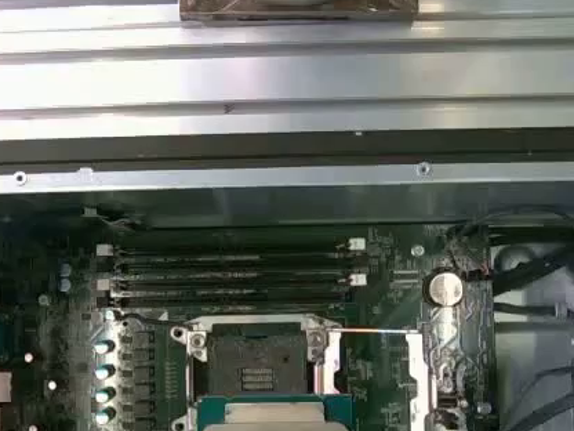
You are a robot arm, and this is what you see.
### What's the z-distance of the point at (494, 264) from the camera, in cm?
35.8 centimeters

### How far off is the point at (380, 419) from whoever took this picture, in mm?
321 millimeters

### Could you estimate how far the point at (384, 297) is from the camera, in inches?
13.1 inches

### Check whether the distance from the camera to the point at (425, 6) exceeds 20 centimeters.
yes

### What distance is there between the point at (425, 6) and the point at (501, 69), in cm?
6.6 centimeters

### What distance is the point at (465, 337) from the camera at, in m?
0.332 meters

